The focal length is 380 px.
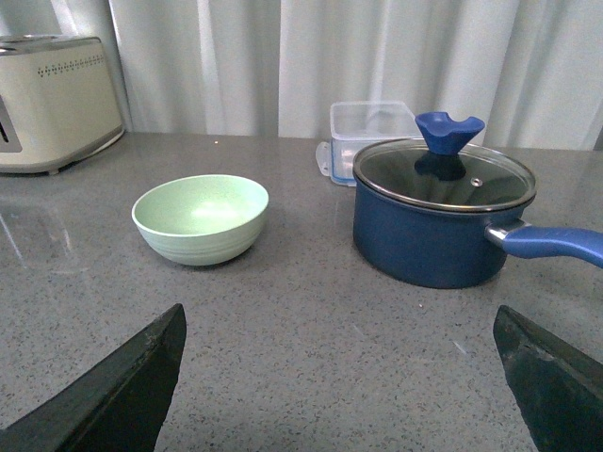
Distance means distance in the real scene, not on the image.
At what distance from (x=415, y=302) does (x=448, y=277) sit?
3.9cm

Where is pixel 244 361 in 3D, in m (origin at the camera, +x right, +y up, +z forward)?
(-0.043, -0.097, 0.279)

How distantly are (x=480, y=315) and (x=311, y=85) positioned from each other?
1.751ft

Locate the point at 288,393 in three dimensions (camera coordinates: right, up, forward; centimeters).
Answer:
(-0.9, -11.1, 25.5)

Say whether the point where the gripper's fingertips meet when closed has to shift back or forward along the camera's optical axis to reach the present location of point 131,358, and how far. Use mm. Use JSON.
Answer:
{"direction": "back", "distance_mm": 24}

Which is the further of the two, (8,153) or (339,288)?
(8,153)

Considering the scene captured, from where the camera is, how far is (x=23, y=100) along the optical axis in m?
0.526

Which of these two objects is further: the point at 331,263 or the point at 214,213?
the point at 214,213

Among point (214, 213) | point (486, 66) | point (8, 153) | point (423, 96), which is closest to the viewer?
point (214, 213)

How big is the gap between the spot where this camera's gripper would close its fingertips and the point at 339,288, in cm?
25.4

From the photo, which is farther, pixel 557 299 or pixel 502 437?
pixel 557 299

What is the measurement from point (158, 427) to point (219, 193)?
368mm

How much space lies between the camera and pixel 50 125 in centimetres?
56.2

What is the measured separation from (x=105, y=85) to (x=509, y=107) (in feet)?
2.468

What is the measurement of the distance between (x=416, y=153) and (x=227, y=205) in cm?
21.9

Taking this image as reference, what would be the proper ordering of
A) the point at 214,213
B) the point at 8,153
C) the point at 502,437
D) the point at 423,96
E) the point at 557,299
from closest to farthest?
1. the point at 502,437
2. the point at 557,299
3. the point at 214,213
4. the point at 8,153
5. the point at 423,96

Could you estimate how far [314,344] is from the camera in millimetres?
293

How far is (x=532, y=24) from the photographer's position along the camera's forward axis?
616 millimetres

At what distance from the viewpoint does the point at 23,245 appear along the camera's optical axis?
42.0 centimetres

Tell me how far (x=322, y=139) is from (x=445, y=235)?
0.477 meters

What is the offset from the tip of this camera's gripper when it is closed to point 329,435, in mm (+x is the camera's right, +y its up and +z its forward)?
(9, -104, 130)

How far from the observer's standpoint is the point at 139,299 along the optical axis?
338 mm

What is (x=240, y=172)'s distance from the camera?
602 millimetres

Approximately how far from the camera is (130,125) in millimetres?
782

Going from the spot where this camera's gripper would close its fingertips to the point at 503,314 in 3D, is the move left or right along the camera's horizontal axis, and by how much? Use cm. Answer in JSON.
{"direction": "right", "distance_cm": 4.5}

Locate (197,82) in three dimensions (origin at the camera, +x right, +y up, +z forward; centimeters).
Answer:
(-20.5, 29.1, 73.2)

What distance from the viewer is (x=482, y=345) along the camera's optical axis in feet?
0.956
